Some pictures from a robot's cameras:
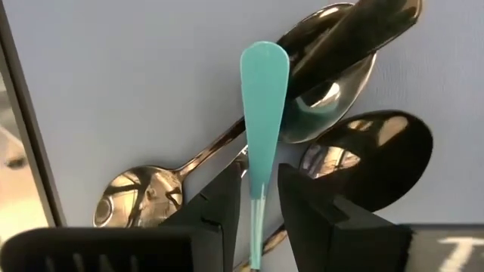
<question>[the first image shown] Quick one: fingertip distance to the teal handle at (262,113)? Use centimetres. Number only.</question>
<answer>3.6</answer>
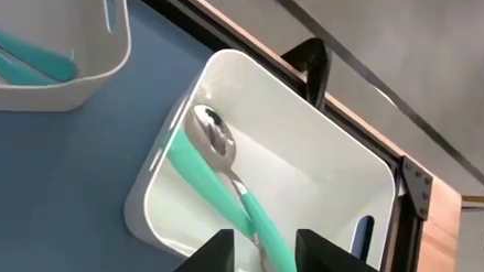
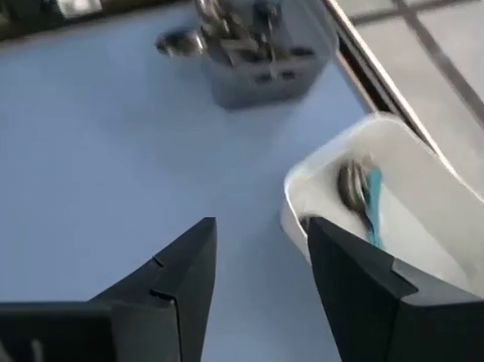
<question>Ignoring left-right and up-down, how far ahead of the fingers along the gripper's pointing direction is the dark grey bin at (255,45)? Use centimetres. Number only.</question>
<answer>36.2</answer>
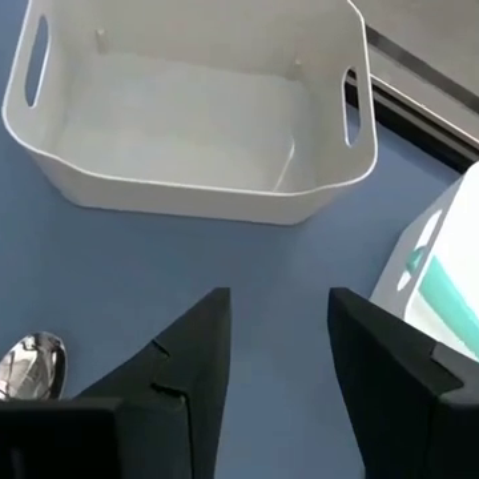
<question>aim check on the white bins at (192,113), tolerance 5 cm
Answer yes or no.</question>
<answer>No</answer>
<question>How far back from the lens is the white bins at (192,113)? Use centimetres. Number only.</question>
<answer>31.7</answer>
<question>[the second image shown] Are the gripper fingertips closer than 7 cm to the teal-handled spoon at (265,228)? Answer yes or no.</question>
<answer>No</answer>
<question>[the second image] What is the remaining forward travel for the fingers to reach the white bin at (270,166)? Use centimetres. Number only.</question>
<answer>22.5</answer>
